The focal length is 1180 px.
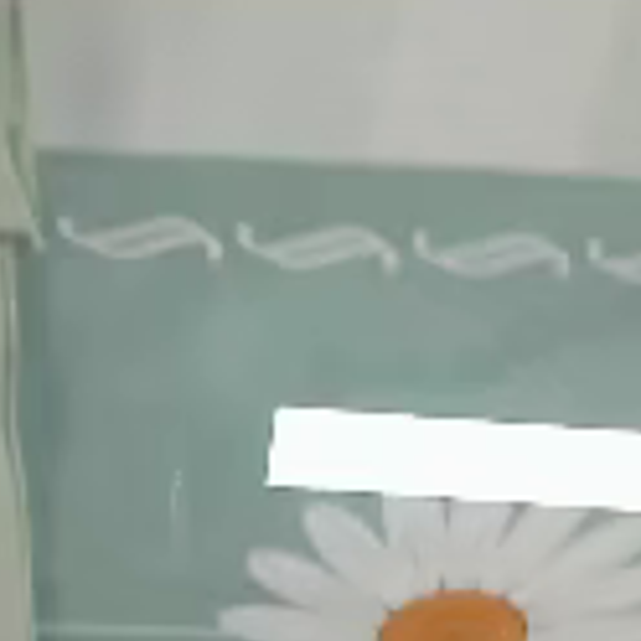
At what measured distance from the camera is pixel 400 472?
0.29 m

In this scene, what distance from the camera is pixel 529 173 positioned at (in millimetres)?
256

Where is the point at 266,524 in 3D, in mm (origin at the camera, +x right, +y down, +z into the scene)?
(-13, 50, 292)

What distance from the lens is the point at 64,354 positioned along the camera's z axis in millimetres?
264

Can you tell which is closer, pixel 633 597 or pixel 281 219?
pixel 281 219

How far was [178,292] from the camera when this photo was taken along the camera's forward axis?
25.9cm

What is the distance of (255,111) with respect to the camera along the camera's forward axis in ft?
0.79

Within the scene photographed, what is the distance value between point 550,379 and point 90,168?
11.5 centimetres

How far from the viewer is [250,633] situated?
30.7cm

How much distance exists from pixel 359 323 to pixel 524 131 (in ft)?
0.17

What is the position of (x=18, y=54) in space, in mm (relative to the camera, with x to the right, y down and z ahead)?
(-58, -51, 230)

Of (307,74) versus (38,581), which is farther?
(38,581)

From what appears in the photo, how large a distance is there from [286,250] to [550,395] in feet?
0.24

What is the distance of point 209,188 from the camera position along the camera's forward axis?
24.9 centimetres

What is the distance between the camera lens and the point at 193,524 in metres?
0.29

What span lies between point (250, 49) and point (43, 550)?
134 millimetres

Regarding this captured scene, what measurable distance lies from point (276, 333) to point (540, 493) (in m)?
0.08

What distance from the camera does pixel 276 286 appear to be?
0.858ft

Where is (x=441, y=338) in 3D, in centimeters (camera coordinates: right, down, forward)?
(2.7, 0.4, 27.3)

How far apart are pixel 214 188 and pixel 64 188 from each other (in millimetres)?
31
